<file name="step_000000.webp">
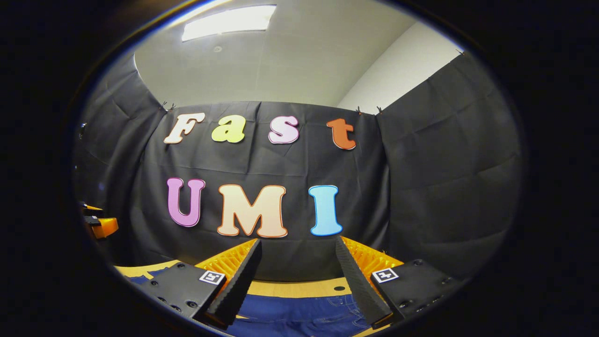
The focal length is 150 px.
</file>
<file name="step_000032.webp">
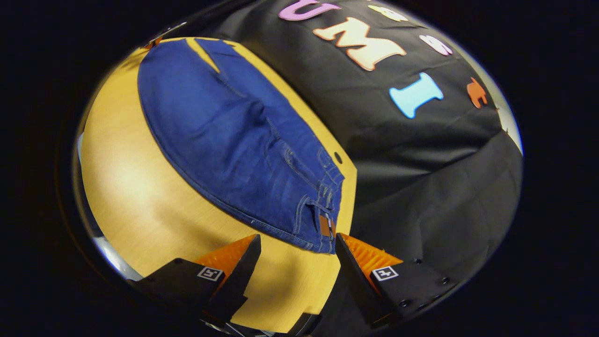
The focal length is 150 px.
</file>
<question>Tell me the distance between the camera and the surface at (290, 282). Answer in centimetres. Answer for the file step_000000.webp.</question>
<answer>That's 59.5 cm.</answer>
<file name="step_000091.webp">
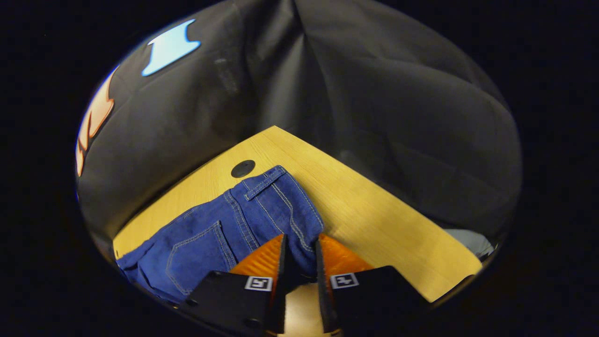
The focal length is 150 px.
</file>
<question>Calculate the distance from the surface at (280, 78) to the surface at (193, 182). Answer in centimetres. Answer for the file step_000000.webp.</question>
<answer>That's roughly 188.3 cm.</answer>
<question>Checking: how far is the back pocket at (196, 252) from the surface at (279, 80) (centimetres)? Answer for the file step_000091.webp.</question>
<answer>Looks like 49.4 cm.</answer>
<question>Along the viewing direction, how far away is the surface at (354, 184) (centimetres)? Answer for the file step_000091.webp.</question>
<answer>Its depth is about 22.9 cm.</answer>
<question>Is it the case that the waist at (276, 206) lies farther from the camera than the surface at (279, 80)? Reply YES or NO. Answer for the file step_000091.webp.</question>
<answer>NO</answer>
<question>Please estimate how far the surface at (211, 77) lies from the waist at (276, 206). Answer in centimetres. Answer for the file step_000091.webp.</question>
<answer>About 38.3 cm apart.</answer>
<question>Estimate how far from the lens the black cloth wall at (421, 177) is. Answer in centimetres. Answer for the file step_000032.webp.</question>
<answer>Somewhere near 62.9 cm.</answer>
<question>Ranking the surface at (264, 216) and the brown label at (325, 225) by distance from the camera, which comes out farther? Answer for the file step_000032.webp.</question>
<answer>I think the brown label at (325, 225).</answer>
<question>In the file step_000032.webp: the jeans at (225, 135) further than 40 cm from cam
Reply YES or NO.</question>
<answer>NO</answer>
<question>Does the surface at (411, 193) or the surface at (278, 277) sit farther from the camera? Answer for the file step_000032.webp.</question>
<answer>Farther: the surface at (411, 193)</answer>
